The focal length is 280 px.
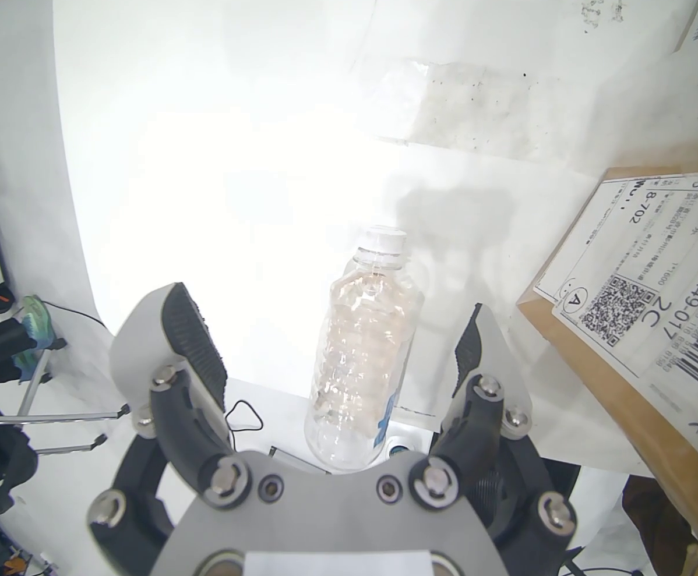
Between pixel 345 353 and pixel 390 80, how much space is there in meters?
0.176

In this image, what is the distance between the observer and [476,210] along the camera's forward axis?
18.9cm

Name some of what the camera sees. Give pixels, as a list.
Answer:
- clear plastic bottle (367, 355)

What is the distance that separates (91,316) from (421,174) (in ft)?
5.124

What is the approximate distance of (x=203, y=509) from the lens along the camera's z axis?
5.5 centimetres

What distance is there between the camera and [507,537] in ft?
0.206

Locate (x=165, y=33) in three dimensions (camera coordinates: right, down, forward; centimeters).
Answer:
(-13.4, -18.7, 18.5)

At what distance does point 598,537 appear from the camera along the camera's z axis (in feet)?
3.731

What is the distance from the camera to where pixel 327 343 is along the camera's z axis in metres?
0.192

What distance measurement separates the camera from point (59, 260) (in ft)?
3.576

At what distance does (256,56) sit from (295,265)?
0.486 feet

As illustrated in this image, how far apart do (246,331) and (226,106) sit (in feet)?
0.607

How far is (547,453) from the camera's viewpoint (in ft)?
0.787

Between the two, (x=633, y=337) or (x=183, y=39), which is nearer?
(x=633, y=337)

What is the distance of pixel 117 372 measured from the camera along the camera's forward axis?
7.9cm

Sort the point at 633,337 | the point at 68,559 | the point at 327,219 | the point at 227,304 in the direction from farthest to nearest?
the point at 68,559 → the point at 227,304 → the point at 327,219 → the point at 633,337

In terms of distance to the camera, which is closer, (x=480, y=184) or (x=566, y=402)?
(x=480, y=184)

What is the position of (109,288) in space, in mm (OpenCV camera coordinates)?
(-256, 0, 276)
